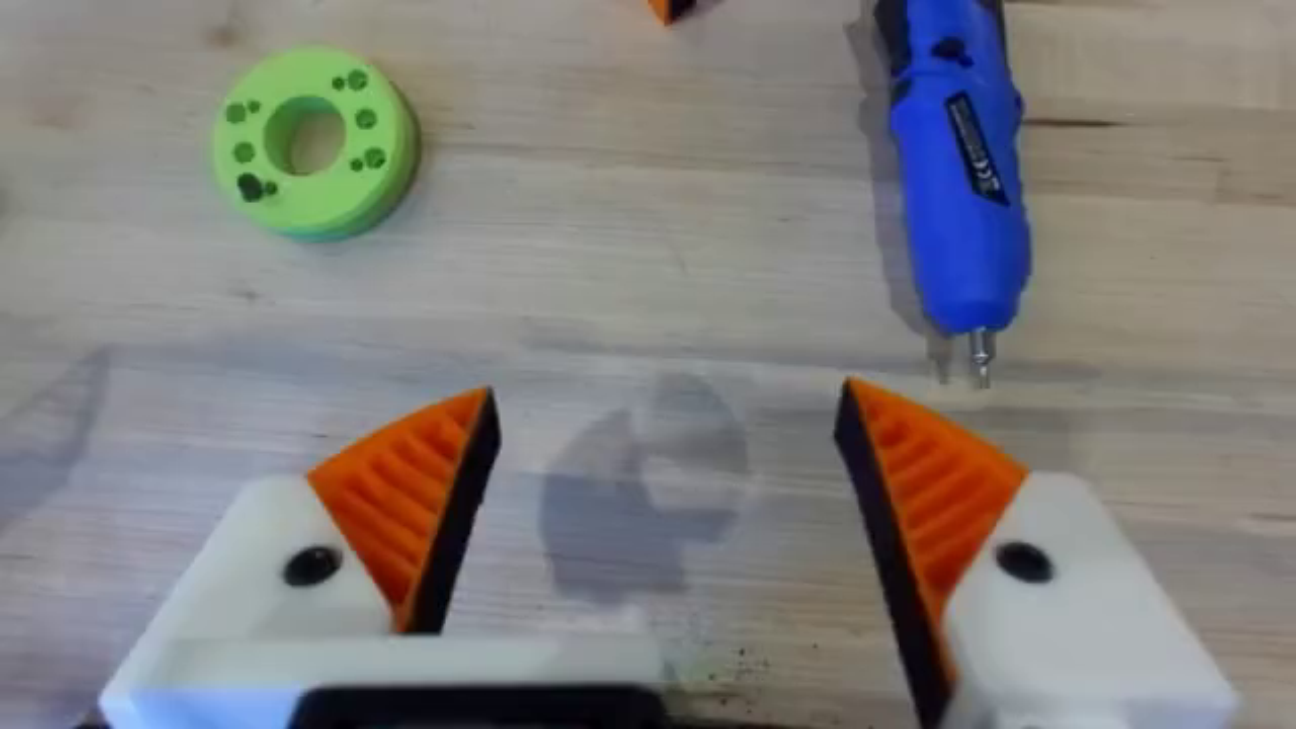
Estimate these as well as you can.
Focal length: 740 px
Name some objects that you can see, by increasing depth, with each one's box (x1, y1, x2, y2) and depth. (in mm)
- blue electric screwdriver: [875, 0, 1031, 387], 304 mm
- green plastic ring: [213, 47, 419, 239], 333 mm

